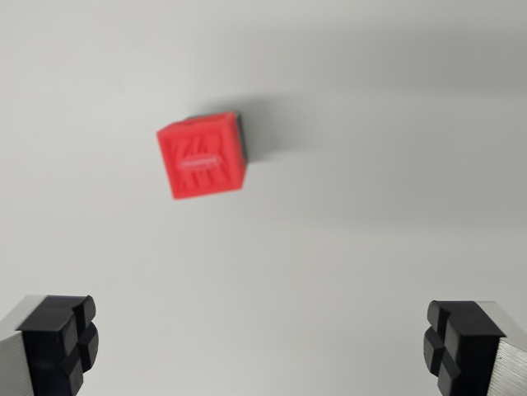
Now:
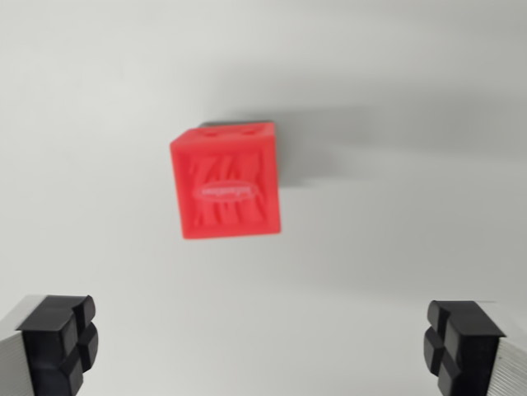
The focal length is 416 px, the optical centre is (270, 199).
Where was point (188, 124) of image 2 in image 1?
[173, 119]
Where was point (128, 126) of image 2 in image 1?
[129, 126]
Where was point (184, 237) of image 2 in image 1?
[174, 198]
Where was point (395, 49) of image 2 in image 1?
[326, 45]
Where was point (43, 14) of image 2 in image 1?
[56, 48]
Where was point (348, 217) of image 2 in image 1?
[308, 180]
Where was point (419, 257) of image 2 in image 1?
[368, 207]
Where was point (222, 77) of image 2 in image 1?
[196, 81]
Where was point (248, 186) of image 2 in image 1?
[214, 157]
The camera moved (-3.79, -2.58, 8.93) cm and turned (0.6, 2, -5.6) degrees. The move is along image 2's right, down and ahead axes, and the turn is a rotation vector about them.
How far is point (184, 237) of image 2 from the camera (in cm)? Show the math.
Match in image 1: (174, 198)
Lens distortion: small
Corrected for the turn = (174, 198) rotated by (-0.6, -2, 5.6) degrees = (159, 192)
Disparity in y = 192 - 237 = -45 px
Pixels from centre = 192 - 199 = -7 px
Depth = (focal length * move down - pixels from centre * move ahead) / disparity = (416 * (-2.58) - (-7) * 8.93) / (-45) = (-1073.28 - (-62.51)) / (-45) = -1010.77 / (-45) = 22.5 cm
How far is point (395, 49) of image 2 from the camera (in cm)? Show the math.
Match in image 1: (326, 45)
Lens distortion: small
Corrected for the turn = (326, 45) rotated by (-0.6, -2, 5.6) degrees = (326, 56)
Disparity in x = 326 - 395 = -69 px
Pixels from centre = 326 - 270 = 56 px
Depth = (focal length * move right - pixels from centre * move ahead) / disparity = (416 * (-3.79) - 56 * 8.93) / (-69) = (-1576.64 - 500.08) / (-69) = -2076.72 / (-69) = 30.1 cm
